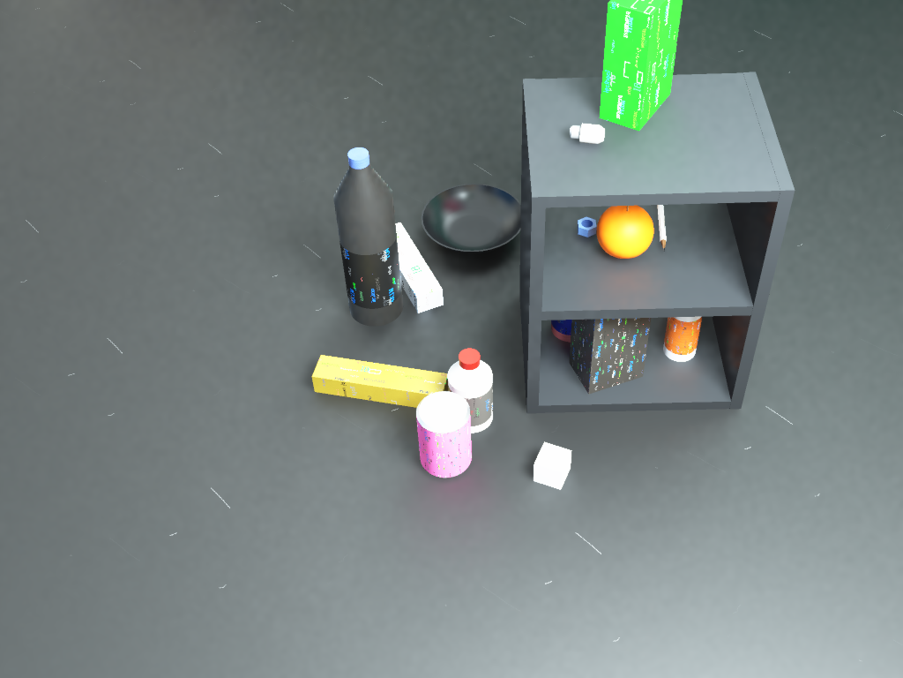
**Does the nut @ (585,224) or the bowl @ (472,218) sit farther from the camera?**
the bowl

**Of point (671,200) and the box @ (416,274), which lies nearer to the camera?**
point (671,200)

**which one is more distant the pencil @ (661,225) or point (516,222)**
point (516,222)

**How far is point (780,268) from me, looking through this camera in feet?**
6.0 feet

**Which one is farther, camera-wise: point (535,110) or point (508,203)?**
point (508,203)

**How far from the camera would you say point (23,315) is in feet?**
6.0 feet

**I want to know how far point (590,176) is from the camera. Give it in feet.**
4.5 feet

